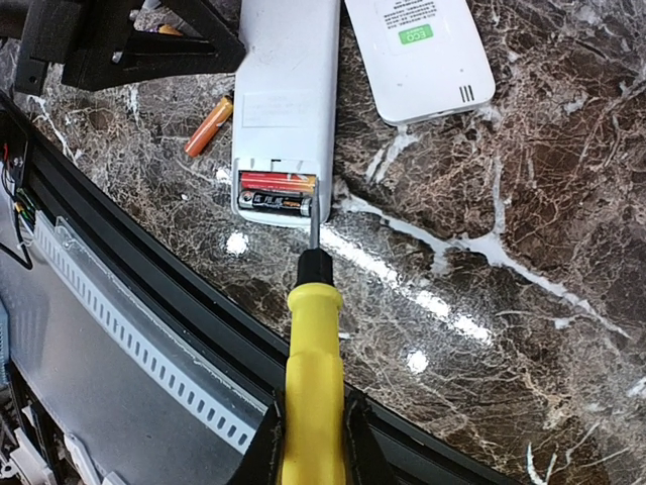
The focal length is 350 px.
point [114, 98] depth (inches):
8.9
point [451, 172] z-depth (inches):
6.0
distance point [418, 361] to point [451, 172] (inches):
4.0
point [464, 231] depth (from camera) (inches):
6.1
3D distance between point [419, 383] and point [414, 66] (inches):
6.5
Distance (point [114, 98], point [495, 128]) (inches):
10.4
